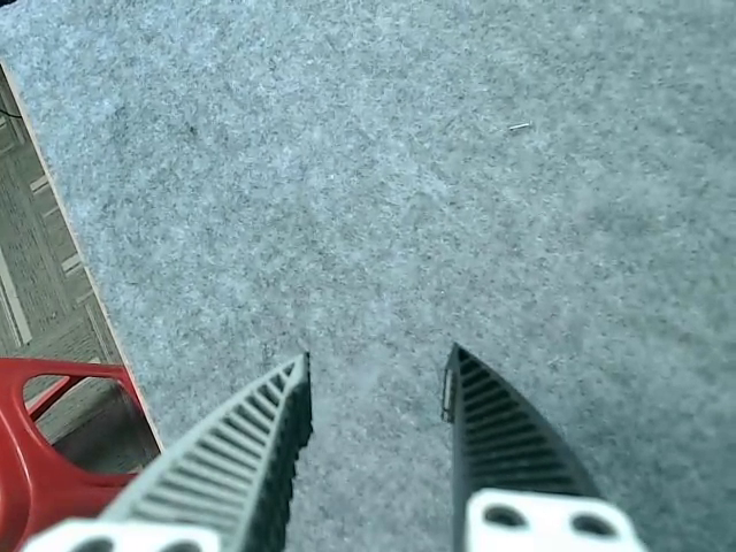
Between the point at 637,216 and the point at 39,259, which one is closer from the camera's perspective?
the point at 637,216

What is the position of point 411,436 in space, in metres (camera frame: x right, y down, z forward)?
(0.017, 0.060, 0.196)

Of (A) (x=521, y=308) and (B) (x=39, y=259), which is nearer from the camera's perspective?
(A) (x=521, y=308)

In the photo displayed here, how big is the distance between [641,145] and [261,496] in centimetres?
19.8

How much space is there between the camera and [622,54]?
0.724 ft

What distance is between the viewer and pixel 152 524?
3.02 inches

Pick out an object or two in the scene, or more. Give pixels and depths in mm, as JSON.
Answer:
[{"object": "red chair", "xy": [40, 460], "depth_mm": 628}]

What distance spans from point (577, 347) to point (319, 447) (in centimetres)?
10.5

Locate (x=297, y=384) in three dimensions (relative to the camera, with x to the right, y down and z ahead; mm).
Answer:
(-15, 24, 115)

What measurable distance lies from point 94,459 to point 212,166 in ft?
3.348

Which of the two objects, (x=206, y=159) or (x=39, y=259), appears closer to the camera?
(x=206, y=159)

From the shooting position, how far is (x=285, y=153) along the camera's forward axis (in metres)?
0.243

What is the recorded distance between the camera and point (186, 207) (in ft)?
0.807

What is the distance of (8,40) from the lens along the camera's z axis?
0.307 meters

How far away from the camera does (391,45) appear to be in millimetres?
247

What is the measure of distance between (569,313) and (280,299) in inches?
4.59

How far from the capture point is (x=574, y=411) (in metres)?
0.186

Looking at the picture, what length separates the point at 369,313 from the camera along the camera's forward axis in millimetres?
212
